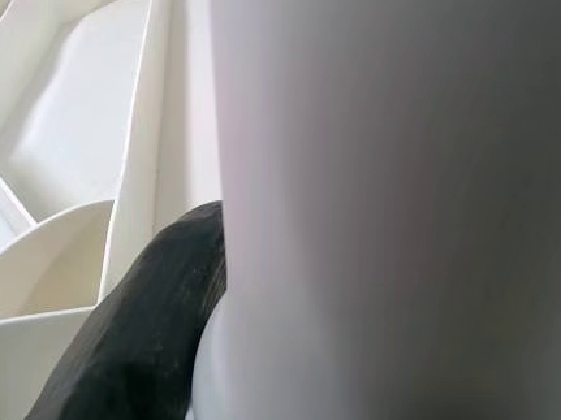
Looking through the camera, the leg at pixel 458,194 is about 0.05 m away.
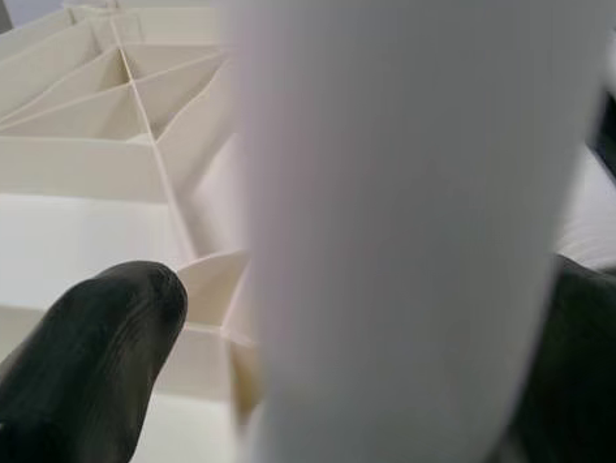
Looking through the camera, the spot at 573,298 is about 0.07 m away.
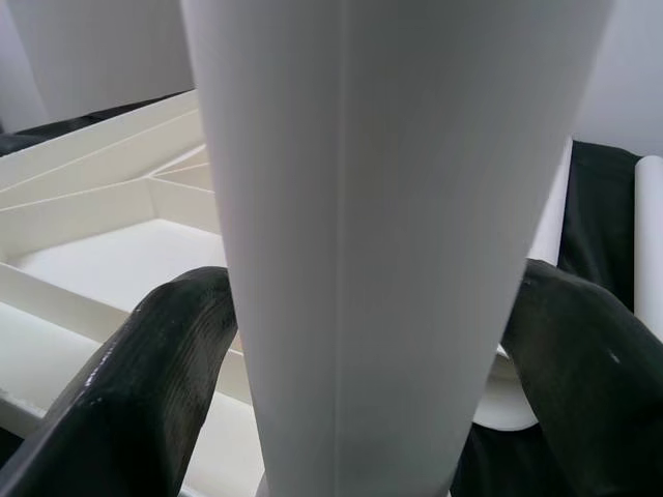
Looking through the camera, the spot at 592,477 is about 0.06 m away.
